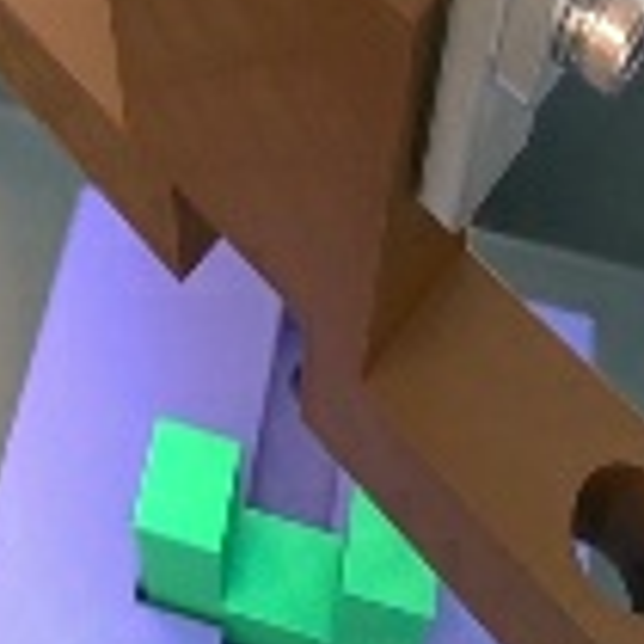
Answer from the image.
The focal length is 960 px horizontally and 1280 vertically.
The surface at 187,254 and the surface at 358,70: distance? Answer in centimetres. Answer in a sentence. The distance separating the surface at 187,254 and the surface at 358,70 is roughly 9.5 centimetres.
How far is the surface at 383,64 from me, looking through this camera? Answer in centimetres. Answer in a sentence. The surface at 383,64 has a depth from the camera of 11.5 centimetres.
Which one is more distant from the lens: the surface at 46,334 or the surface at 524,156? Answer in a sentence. Seen from the camera, of the surface at 46,334 and the surface at 524,156 the further one is the surface at 524,156.
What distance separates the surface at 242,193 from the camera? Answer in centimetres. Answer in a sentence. The surface at 242,193 lies at roughly 16.2 centimetres from the camera.
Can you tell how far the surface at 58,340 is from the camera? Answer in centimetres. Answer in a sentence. In camera coordinates, the surface at 58,340 has a depth of 39.8 centimetres.
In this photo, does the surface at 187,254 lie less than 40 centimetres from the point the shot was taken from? Yep.
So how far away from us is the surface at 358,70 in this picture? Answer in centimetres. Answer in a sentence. The distance from the camera to the surface at 358,70 is 11.9 centimetres.
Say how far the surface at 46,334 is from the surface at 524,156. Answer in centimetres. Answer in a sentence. The surface at 524,156 lies at a distance from the surface at 46,334 of about 23.6 centimetres.
